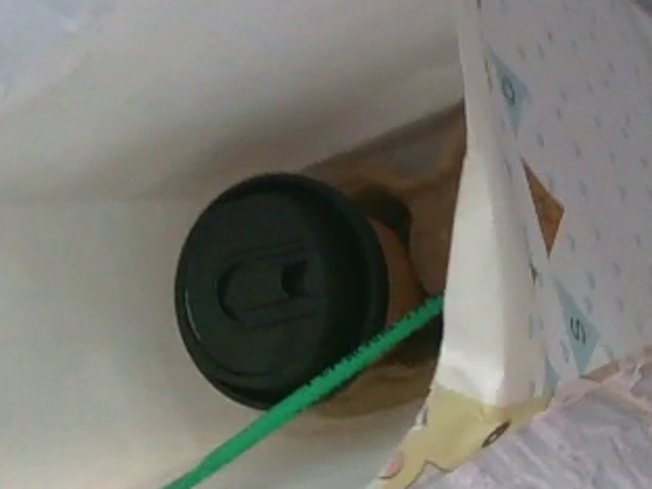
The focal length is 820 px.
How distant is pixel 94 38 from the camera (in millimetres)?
219

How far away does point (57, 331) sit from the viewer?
28.8cm

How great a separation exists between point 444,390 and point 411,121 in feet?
0.849

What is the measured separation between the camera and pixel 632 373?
1.143ft

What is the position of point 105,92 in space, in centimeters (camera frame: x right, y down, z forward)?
(-6.9, -4.7, 25.0)

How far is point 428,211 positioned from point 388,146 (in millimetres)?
35

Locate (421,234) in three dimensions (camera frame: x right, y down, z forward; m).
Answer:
(0.043, -0.005, 0.363)

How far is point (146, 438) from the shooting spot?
30.3cm

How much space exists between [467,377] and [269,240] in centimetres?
18.8

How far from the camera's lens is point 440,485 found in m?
0.400

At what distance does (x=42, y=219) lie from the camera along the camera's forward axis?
0.293 m

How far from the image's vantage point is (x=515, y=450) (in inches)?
14.88

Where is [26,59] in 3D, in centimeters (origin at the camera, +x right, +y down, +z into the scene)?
(-8.2, -5.1, 21.8)

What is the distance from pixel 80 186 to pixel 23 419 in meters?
0.083

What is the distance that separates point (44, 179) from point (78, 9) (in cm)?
9.4

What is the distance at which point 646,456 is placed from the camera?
1.138ft

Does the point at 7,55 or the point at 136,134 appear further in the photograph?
the point at 136,134

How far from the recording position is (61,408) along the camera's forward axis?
282mm
